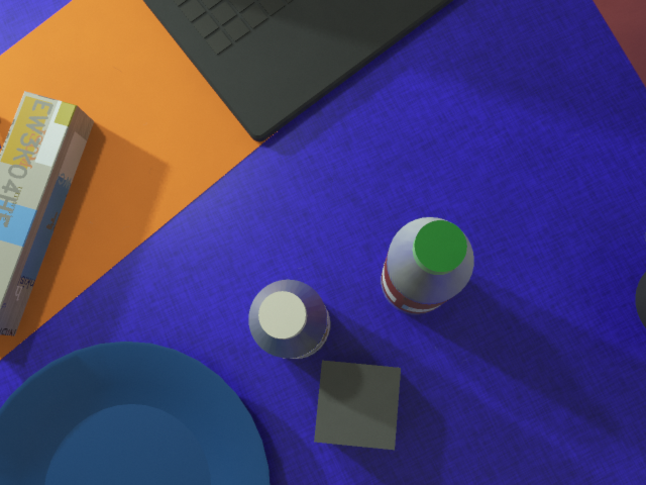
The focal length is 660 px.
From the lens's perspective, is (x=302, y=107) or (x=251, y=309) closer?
(x=251, y=309)

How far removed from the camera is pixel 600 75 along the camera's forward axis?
556 millimetres

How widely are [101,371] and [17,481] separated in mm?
102

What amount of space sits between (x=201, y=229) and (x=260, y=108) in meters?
0.112

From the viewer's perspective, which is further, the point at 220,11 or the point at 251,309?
the point at 220,11

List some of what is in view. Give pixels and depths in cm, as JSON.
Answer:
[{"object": "bottle", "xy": [289, 319], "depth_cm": 41.8}, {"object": "block", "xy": [357, 404], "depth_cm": 46.1}, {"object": "box", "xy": [16, 216], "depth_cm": 51.7}]

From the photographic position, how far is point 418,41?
56.9 cm

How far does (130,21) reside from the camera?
0.583 metres

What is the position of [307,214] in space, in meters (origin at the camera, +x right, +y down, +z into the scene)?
(-0.013, -0.023, 0.546)

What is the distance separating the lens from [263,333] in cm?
43.7

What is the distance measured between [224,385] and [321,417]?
8.4 cm

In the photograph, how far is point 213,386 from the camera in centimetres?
50.3

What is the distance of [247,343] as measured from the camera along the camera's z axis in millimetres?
529

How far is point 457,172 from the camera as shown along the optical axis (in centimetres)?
54.6

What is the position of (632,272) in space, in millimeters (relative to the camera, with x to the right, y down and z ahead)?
(250, 24, 524)

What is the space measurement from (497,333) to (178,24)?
14.66 inches

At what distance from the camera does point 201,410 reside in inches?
20.11
